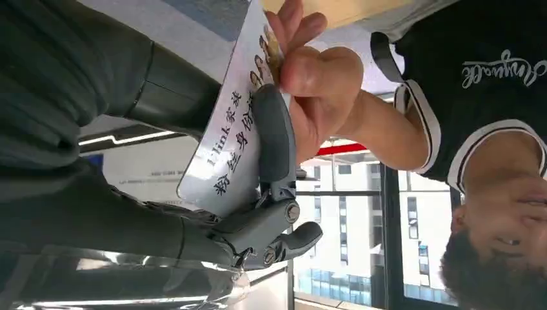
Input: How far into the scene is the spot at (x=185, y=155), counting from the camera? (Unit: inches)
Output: About 145.8 in
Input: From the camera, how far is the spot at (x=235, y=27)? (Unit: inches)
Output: About 72.3 in
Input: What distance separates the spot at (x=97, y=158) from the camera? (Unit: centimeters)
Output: About 488.9 cm
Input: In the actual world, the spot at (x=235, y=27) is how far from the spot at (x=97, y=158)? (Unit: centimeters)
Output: About 427.8 cm
